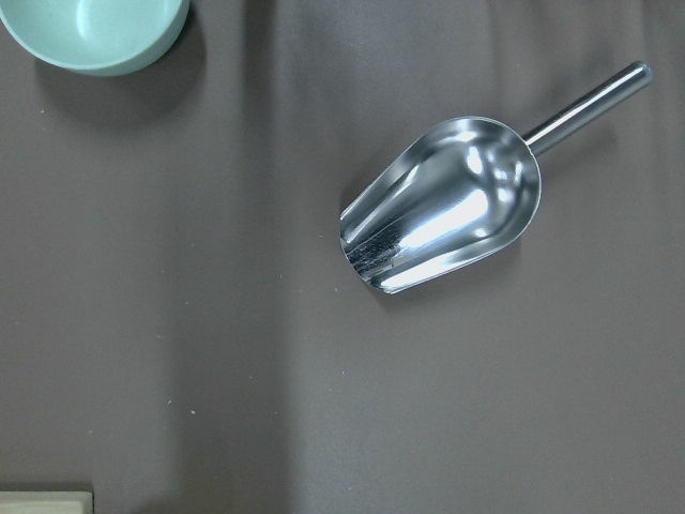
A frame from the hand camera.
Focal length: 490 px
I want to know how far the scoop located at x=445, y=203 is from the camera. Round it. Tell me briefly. I'd estimate 0.36 metres.
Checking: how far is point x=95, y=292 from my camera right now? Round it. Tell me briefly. 0.38 metres from the camera.
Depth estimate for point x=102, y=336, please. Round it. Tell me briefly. Roughly 0.38 metres.
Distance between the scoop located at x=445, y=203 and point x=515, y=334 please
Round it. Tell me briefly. I'd say 0.12 metres.
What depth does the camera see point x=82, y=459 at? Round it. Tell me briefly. Estimated at 0.38 metres.
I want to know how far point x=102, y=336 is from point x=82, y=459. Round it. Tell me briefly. approx 0.09 metres
